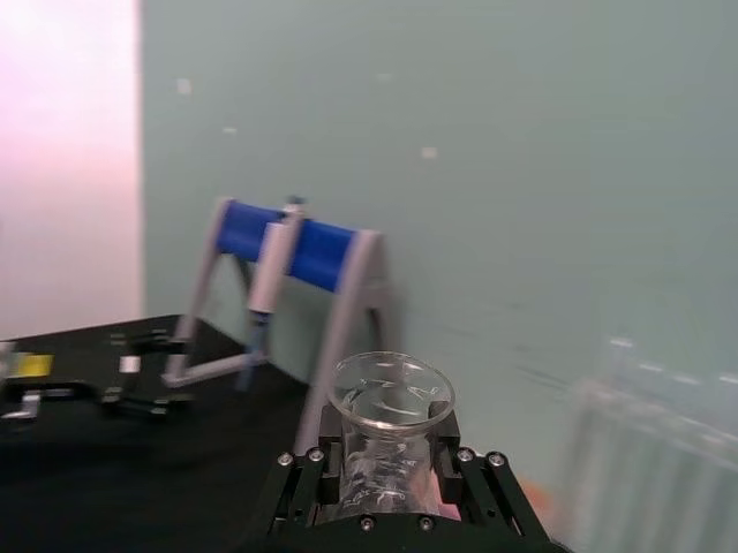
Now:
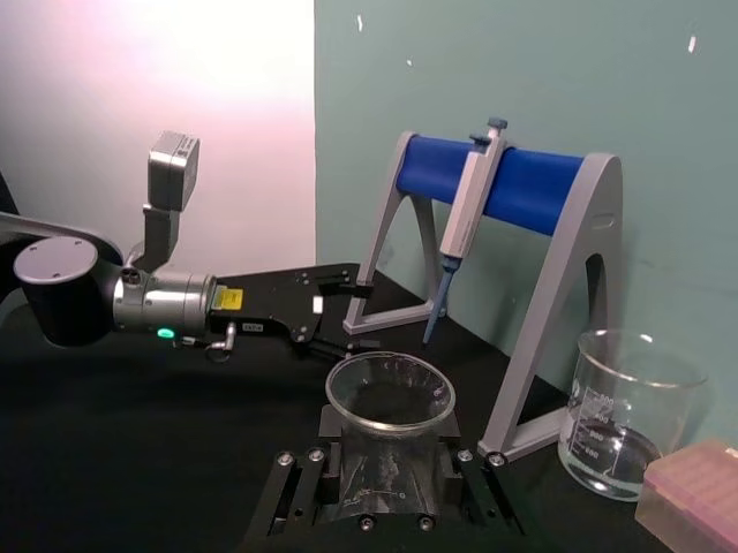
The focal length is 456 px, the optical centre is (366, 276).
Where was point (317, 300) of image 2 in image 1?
[129, 359]
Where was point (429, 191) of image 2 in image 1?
[244, 253]
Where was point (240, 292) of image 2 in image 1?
[48, 357]
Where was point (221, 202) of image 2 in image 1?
[25, 254]
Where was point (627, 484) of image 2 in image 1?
hidden
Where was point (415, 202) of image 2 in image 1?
[238, 259]
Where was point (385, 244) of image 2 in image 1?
[211, 298]
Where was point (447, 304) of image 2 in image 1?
[269, 352]
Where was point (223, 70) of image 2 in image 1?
[29, 117]
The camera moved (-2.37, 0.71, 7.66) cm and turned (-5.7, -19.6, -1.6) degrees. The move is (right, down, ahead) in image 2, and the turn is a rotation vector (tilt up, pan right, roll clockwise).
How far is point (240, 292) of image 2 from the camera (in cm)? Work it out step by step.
Match in image 1: (48, 357)
Lens distortion: small
Without the rotation = (48, 357) rotated by (5.7, 19.6, 1.6) degrees = (242, 296)
Shift in y = 296 - 292 = 4 px, too small to triangulate
Depth: about 40.6 cm
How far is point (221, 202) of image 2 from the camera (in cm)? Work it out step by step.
Match in image 1: (25, 254)
Lens distortion: small
Without the rotation = (25, 254) rotated by (5.7, 19.6, 1.6) degrees = (224, 209)
Shift in y = 209 - 202 = 7 px, too small to triangulate
Depth: about 105.2 cm
